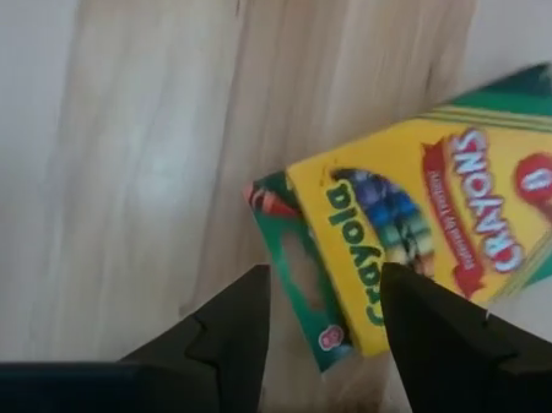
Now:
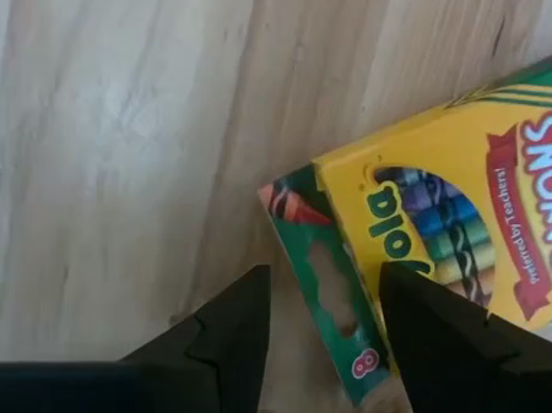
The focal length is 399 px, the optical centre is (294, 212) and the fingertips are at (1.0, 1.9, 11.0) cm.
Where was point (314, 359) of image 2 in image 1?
[291, 332]
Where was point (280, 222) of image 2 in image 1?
[259, 214]
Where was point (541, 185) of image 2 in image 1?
[469, 186]
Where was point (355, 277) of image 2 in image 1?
[320, 259]
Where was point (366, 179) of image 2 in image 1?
[325, 177]
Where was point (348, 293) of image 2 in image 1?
[316, 273]
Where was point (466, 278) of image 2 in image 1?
[411, 262]
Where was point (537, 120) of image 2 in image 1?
[461, 133]
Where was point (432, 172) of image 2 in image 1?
[378, 173]
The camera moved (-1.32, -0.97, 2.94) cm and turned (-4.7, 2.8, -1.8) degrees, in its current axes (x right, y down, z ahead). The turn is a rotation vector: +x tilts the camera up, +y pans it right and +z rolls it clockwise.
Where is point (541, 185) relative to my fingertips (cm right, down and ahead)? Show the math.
In image 1: (469, 186)
Lens distortion: small
Without the rotation = (469, 186) rotated by (4.7, -2.8, 1.8) degrees = (449, 159)
Parallax in x = 449 − 541 = -92 px
Pixels from centre = 449 − 294 = 155 px
Depth = (focal length × move right − pixels from centre × move ahead) ÷ parallax = (399 × (-1.32) − 155 × 2.94) ÷ (-92) = (-526.68 − 455.7) ÷ (-92) = -982.38 ÷ (-92) = 10.7 cm
Right of the camera = (x − centre x) × depth ÷ focal length = (541 − 294) × 10.7 ÷ 399 = 6.6 cm
Down from the camera = (y − centre y) × depth ÷ focal length = (185 − 212) × 10.7 ÷ 399 = -0.7 cm
From the fingertips = (right, down, depth) − fingertips = (6.6, -0.7, 10.7) − (1.0, 1.9, 11.0) = (5.6, -2.6, -0.3) cm
If I closed now, would that point be between the fingertips? no
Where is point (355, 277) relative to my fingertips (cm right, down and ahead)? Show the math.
In image 1: (320, 259)
Lens distortion: small
Without the rotation = (320, 259) rotated by (4.7, -2.8, 1.8) degrees = (299, 226)
Parallax in x = 299 − 355 = -56 px
Pixels from centre = 299 − 294 = 5 px
Depth = (focal length × move right − pixels from centre × move ahead) ÷ parallax = (399 × (-1.32) − 5 × 2.94) ÷ (-56) = (-526.68 − 14.7) ÷ (-56) = -541.38 ÷ (-56) = 9.7 cm
Right of the camera = (x − centre x) × depth ÷ focal length = (355 − 294) × 9.7 ÷ 399 = 1.5 cm
Down from the camera = (y − centre y) × depth ÷ focal length = (277 − 212) × 9.7 ÷ 399 = 1.6 cm
From the fingertips = (right, down, depth) − fingertips = (1.5, 1.6, 9.7) − (1.0, 1.9, 11.0) = (0.5, -0.3, -1.3) cm
If I closed now, would that point be between the fingertips? yes
